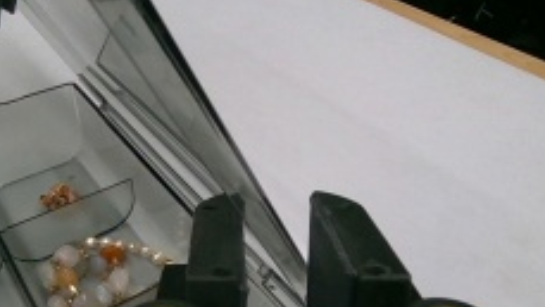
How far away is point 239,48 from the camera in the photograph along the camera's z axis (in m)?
0.39

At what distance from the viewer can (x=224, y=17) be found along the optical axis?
42.5cm

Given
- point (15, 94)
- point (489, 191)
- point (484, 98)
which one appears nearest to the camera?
point (489, 191)

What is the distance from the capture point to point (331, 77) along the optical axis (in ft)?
1.17

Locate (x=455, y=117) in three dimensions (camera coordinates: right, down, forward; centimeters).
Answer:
(11.0, -2.1, 32.7)

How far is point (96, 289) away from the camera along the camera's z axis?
193 mm

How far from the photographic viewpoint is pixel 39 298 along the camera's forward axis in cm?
19.6

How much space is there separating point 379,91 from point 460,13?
66.30 inches

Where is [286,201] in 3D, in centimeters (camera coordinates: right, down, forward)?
(0.7, 2.4, 25.7)

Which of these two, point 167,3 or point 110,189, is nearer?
point 110,189

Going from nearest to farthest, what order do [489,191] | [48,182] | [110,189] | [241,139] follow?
[110,189] → [48,182] → [489,191] → [241,139]

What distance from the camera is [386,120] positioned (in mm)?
319

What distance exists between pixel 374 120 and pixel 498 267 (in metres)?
0.12

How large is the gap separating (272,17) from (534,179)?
236mm

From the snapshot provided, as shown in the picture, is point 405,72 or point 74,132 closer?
point 74,132

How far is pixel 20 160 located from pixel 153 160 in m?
0.09

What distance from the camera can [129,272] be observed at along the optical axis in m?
0.21

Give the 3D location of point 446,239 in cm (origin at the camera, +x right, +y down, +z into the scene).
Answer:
(8.0, 4.0, 24.3)

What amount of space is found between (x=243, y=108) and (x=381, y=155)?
8.8 centimetres

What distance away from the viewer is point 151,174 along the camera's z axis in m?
0.20

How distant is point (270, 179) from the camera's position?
0.27m

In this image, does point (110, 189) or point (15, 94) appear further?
point (15, 94)
